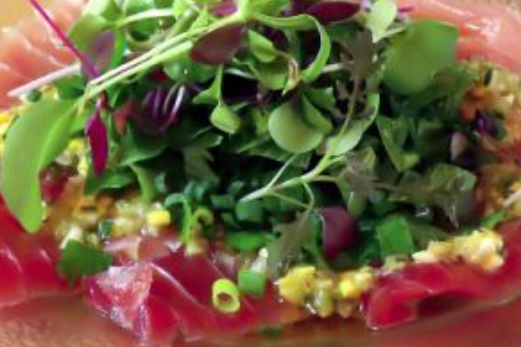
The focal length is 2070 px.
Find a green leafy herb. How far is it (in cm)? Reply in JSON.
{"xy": [33, 156], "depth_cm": 50.5}
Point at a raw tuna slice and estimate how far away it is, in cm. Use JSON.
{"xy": [520, 238], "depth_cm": 51.7}
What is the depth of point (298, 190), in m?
0.515
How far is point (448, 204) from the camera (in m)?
0.516
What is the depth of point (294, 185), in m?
0.514
